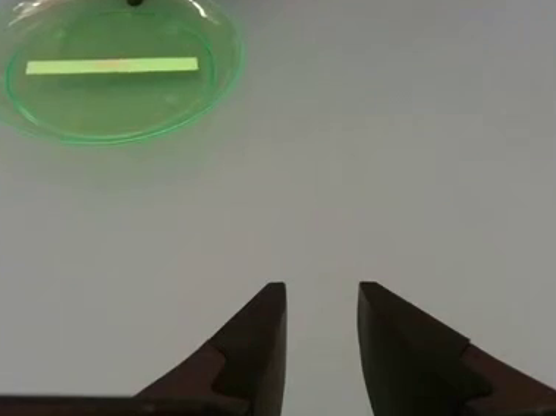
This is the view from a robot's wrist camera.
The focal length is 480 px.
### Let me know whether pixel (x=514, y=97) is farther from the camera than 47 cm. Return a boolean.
False

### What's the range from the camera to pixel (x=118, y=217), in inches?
10.2 in

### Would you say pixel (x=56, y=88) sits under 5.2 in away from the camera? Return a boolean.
False

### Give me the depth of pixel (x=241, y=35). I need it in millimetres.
314 mm

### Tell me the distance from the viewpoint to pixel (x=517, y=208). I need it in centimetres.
27.7 cm

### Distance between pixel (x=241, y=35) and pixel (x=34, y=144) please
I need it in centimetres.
14.5 cm

